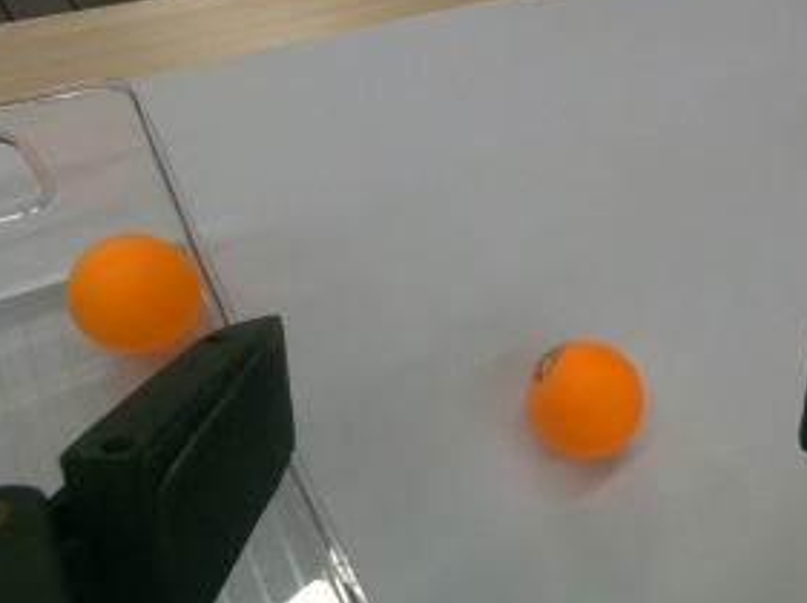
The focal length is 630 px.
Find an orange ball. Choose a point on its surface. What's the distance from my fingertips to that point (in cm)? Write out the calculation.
Where the fingertips would meet: at (538, 348), depth ≈ 11.4 cm
Orange ball: at (584, 397), depth ≈ 19.8 cm
Ahead = object depth - fingertip depth = 19.8 - 11.4 = 8.4 cm
Right of the fingertips ≈ 2.2 cm
Down from the fingertips ≈ 2.1 cm
Total distance = √(ahead² + right² + down²) = √(8.4² + 2.2² + 2.1²) = 8.9 cm
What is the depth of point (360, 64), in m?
0.329
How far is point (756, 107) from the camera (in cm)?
35.8
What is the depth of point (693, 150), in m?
0.329
